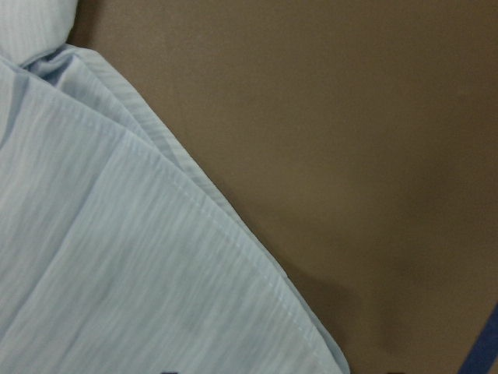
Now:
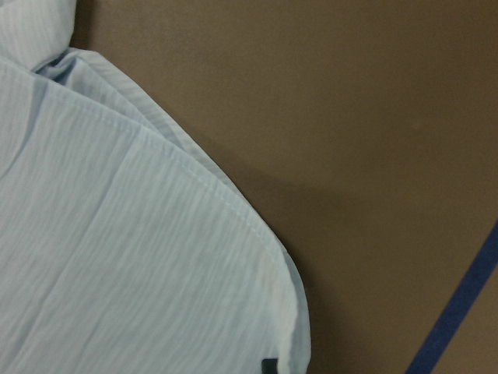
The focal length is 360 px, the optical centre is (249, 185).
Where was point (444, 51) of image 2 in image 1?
[472, 23]
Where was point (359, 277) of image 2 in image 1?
[384, 269]
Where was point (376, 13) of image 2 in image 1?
out of view
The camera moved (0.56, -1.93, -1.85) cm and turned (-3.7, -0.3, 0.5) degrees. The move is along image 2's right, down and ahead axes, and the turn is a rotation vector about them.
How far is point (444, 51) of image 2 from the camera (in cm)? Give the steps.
Same point in image 1: (472, 23)
Lens distortion: small
Without the rotation = (472, 23) rotated by (3.7, 0.3, -0.5) degrees = (480, -8)
Disparity in y = -8 - 51 = -59 px
Pixels from centre = -8 - 185 = -193 px
Depth = (focal length * move down - pixels from centre * move ahead) / disparity = (360 * (-1.93) - (-193) * (-1.85)) / (-59) = (-694.8 - 357.05) / (-59) = -1051.85 / (-59) = 17.8 cm
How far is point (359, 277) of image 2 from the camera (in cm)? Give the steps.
Same point in image 1: (384, 269)
Lens distortion: small
Without the rotation = (384, 269) rotated by (3.7, 0.3, -0.5) degrees = (385, 244)
Disparity in y = 244 - 277 = -33 px
Pixels from centre = 244 - 185 = 59 px
Depth = (focal length * move down - pixels from centre * move ahead) / disparity = (360 * (-1.93) - 59 * (-1.85)) / (-33) = (-694.8 - (-109.15)) / (-33) = -585.65 / (-33) = 17.7 cm
